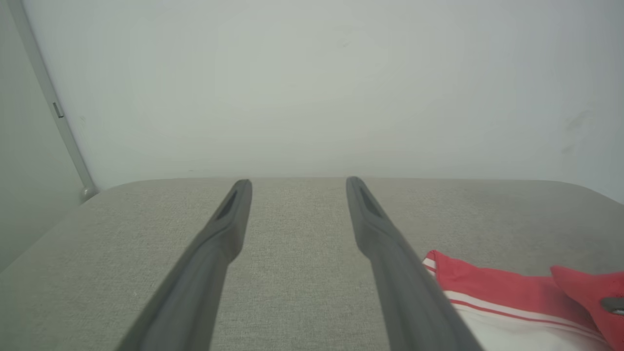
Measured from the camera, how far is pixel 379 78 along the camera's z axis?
0.569 meters

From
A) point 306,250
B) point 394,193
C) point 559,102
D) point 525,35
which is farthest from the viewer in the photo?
point 559,102

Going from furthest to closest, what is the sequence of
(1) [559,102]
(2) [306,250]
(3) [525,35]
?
(1) [559,102] → (3) [525,35] → (2) [306,250]

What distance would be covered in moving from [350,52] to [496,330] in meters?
0.533

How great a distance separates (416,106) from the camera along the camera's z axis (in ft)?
1.992

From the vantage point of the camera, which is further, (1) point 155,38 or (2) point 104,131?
(2) point 104,131

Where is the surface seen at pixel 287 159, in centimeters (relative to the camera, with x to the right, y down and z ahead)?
(-6.2, -2.0, 65.2)

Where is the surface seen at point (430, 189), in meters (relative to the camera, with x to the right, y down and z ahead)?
(0.235, 0.044, 0.468)

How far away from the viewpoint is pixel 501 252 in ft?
1.033

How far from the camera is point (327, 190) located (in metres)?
0.450

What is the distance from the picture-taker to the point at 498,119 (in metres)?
0.642

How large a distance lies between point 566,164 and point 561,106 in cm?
22.5

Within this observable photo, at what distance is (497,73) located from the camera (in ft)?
1.911

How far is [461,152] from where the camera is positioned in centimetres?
68.1

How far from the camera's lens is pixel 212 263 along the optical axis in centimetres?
6.7

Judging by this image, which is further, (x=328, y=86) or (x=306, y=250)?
(x=328, y=86)

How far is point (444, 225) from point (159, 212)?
17.42 inches

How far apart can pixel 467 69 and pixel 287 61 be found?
0.434 meters

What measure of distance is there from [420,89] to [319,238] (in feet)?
1.529

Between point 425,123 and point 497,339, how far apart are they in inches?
20.32

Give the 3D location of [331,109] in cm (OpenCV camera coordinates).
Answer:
(5.2, -14.2, 59.7)

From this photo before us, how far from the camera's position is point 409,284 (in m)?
0.060

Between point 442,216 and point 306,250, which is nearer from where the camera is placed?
point 306,250
